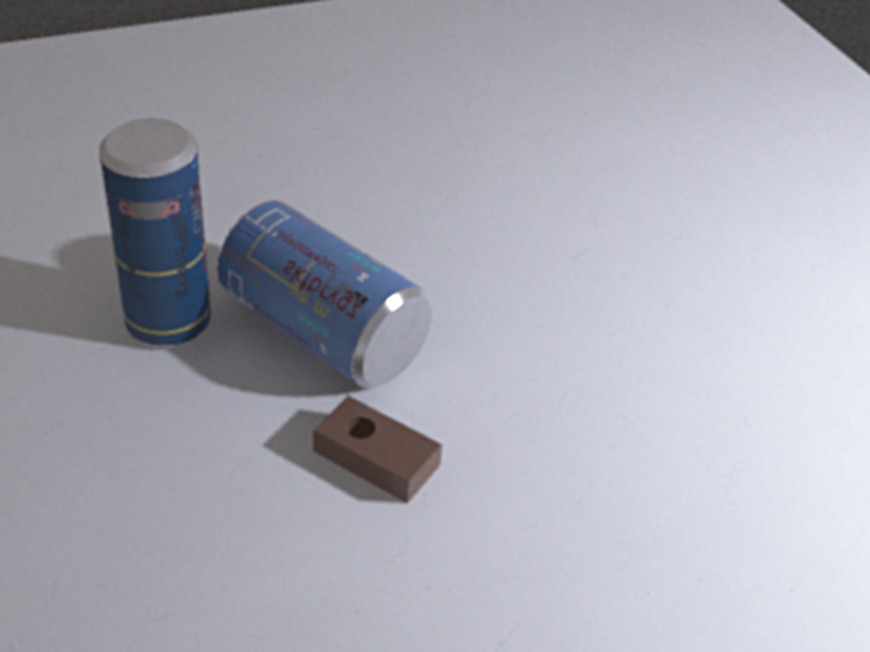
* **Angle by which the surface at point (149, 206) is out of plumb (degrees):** 0 degrees
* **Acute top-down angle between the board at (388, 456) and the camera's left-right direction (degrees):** 32 degrees
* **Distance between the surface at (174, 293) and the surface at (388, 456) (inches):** 6.3 in
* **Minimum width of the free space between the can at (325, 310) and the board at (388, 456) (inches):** 0.4 in
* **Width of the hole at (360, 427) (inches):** 0.7 in
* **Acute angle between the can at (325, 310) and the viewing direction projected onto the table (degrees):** 52 degrees
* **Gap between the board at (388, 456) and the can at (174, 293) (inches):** 4.2 in
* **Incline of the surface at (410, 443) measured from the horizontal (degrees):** 0 degrees
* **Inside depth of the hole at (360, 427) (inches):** 0.4 in
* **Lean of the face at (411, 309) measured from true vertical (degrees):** 1 degree
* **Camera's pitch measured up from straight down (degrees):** 47 degrees
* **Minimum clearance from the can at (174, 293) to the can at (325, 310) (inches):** 0.2 in
